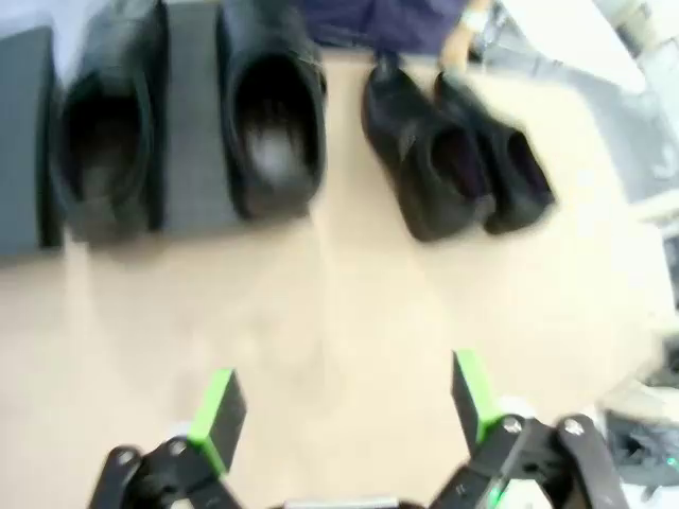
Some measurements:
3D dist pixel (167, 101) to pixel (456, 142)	299 mm.
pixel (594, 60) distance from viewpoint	796 mm.
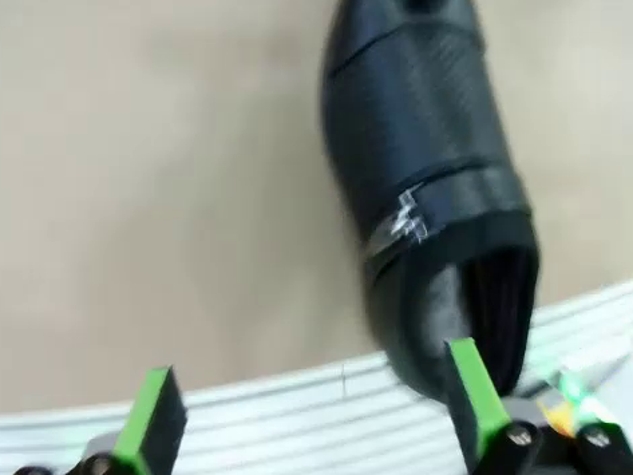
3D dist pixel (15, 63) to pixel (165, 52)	83 mm.
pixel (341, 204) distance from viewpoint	279 mm.
